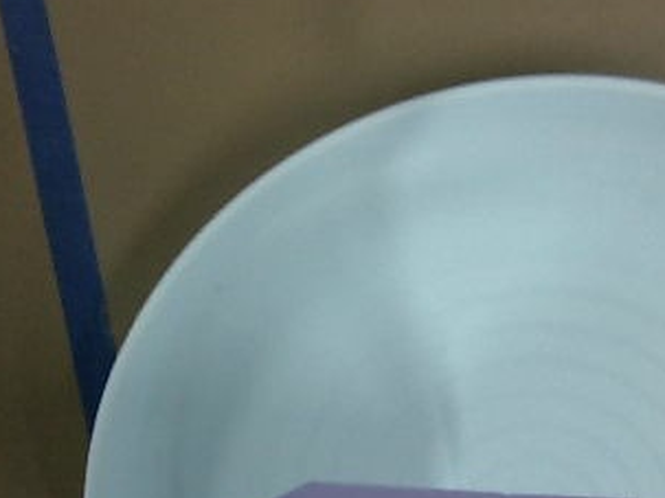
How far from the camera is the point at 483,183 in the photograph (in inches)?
8.26

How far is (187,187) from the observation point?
21.7 centimetres

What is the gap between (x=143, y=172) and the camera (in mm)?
217

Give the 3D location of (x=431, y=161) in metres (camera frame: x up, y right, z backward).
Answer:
(0.018, 0.020, -0.210)

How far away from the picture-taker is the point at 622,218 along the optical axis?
21.5 cm

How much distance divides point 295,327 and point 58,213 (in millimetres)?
59

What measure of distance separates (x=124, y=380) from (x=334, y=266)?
0.170 ft

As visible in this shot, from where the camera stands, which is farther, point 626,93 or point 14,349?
point 14,349

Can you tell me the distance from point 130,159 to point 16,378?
57mm

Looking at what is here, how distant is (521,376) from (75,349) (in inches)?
3.95

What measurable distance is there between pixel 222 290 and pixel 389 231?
3.7cm

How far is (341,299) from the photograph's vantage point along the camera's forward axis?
213 millimetres

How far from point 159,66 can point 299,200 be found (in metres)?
0.040

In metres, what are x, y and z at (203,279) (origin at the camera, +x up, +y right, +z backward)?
(-0.007, -0.027, -0.215)

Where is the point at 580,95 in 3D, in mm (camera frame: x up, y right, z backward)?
(30, 49, -206)

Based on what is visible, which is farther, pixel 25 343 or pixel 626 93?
pixel 25 343

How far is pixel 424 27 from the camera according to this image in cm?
20.8

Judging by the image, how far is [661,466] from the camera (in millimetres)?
223

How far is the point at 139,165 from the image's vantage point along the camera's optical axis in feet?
0.711

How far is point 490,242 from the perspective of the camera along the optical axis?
0.716 ft
